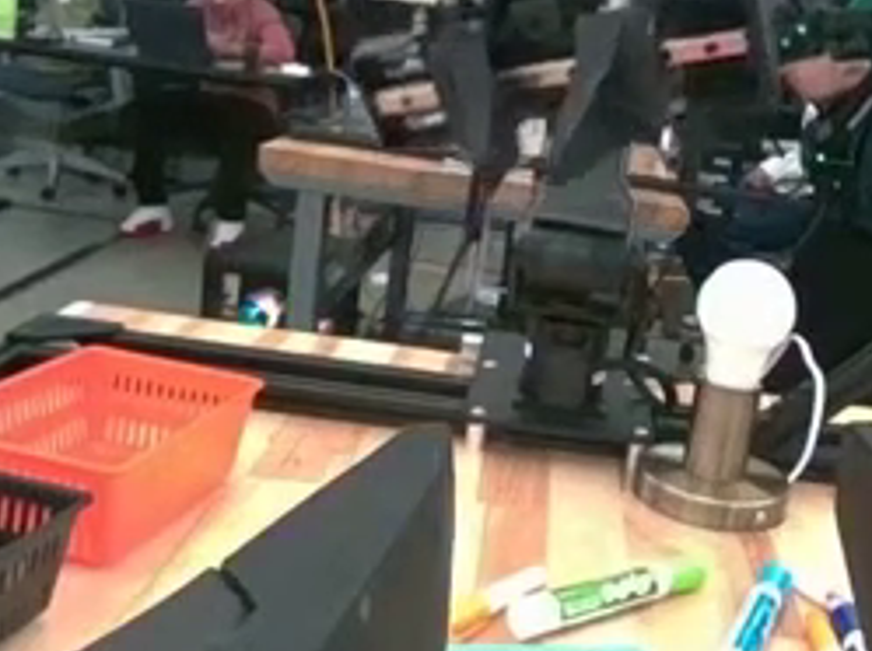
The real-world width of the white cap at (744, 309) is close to 5.4 cm.
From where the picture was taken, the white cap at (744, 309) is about 67.4 cm away.
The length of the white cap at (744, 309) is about 7.9 cm.
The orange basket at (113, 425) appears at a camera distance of 66.0 cm.
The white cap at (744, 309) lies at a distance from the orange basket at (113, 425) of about 37.6 cm.
